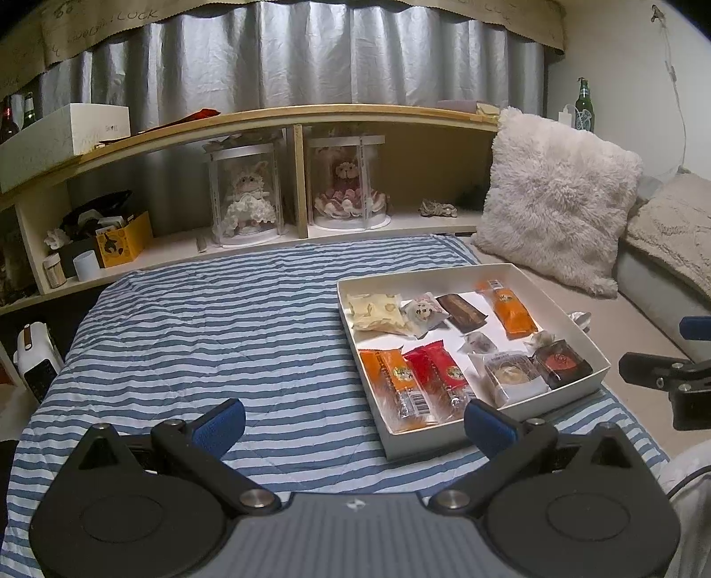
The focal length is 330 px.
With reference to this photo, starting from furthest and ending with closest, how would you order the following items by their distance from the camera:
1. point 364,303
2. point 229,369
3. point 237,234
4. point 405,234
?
point 405,234 > point 237,234 > point 364,303 > point 229,369

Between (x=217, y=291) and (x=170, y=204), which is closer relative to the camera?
(x=217, y=291)

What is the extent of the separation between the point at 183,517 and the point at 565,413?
417 mm

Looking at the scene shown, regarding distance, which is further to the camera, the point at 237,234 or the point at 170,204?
the point at 170,204

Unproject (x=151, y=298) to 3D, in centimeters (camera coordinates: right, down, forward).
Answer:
(-36.2, -4.7, 51.3)

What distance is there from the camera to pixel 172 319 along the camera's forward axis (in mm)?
461

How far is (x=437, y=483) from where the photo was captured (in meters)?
0.287

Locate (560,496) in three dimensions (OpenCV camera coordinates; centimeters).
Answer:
(4.4, 3.6, 5.3)

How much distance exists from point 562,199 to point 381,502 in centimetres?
70.5

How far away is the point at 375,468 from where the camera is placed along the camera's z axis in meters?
0.304

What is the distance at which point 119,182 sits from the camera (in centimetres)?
73.5

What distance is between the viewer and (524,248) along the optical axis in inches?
25.12

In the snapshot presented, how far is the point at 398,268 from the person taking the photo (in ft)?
1.978

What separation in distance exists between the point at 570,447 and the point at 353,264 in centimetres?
56.0

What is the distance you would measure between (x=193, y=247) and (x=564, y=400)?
772 millimetres

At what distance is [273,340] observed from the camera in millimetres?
445

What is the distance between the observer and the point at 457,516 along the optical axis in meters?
0.057

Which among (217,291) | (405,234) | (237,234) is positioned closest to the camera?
(217,291)

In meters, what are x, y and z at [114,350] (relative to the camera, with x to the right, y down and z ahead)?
(-0.351, 0.038, 0.394)

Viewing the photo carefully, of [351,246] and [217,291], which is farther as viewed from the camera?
[351,246]

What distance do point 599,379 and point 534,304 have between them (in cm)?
18.5

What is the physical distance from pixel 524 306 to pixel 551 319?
0.067 metres

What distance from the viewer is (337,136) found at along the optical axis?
625mm
